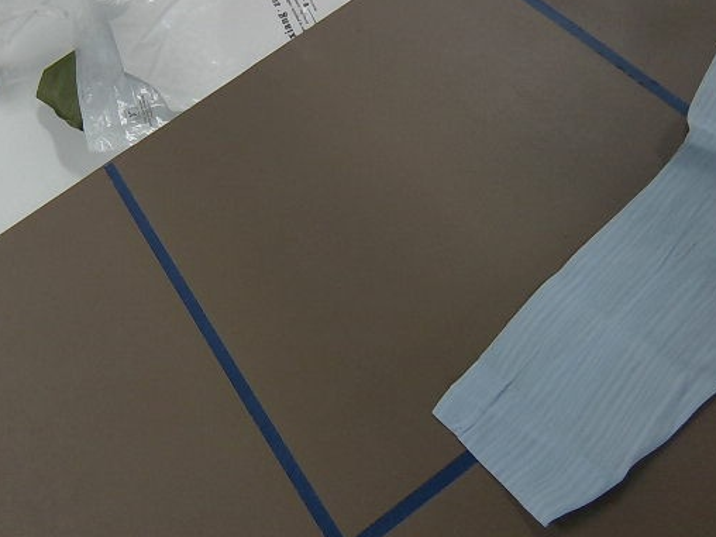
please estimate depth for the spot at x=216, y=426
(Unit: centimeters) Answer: 47.4 cm.
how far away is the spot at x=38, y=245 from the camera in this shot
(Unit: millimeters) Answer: 573 mm.
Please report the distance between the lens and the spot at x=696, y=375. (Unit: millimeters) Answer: 432 mm.
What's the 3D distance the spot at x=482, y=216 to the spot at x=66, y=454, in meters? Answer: 0.361 m.
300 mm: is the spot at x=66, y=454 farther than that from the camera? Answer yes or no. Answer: Yes.
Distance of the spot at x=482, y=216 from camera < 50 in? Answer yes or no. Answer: Yes.
